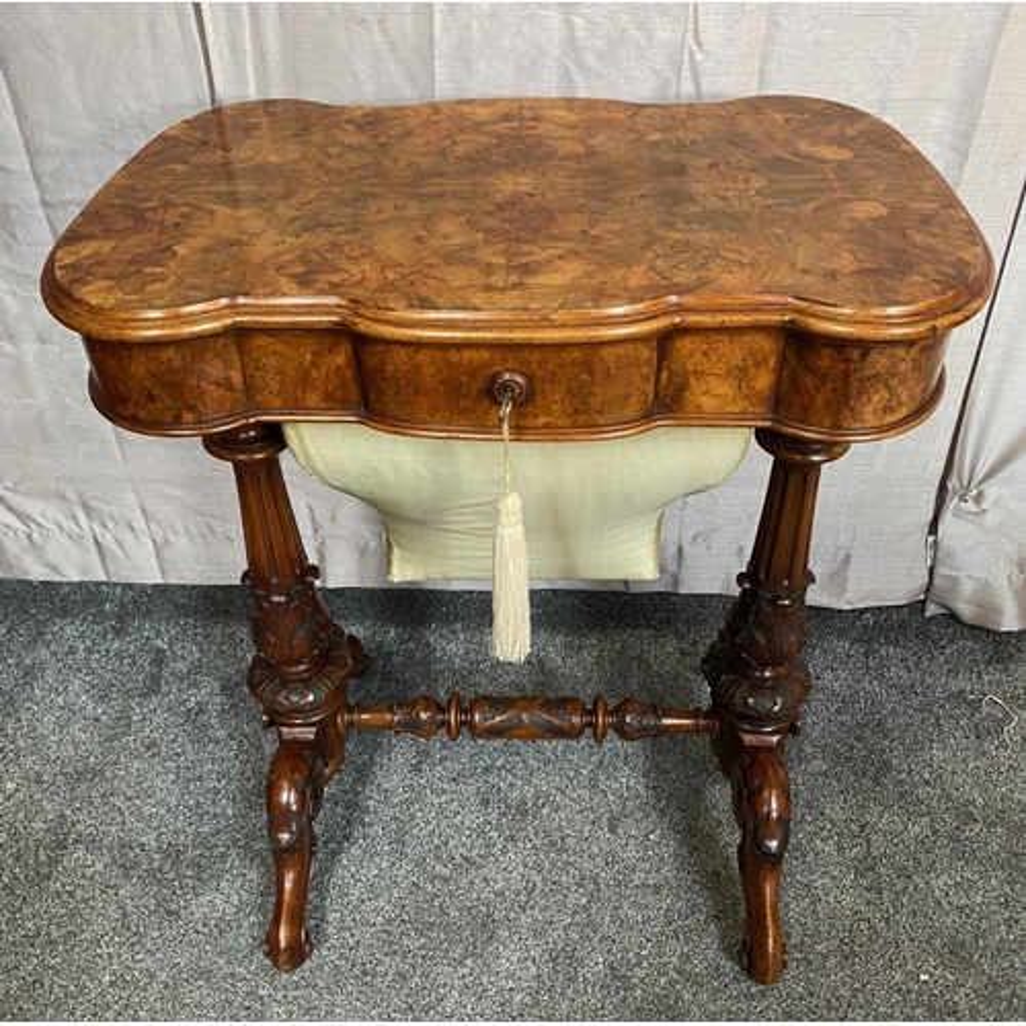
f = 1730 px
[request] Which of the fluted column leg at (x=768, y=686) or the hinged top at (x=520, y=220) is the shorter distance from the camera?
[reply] It looks like the hinged top is nearer.
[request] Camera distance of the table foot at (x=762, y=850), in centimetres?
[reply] I'd estimate 130.2 centimetres.
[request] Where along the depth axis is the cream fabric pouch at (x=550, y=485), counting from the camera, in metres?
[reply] Estimated at 1.286 metres.
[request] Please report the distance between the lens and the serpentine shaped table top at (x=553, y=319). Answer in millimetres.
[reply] Around 1021 millimetres.
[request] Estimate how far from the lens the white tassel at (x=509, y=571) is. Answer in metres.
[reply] It's 1.155 metres away.
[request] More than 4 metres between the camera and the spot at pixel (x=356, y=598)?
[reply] nope
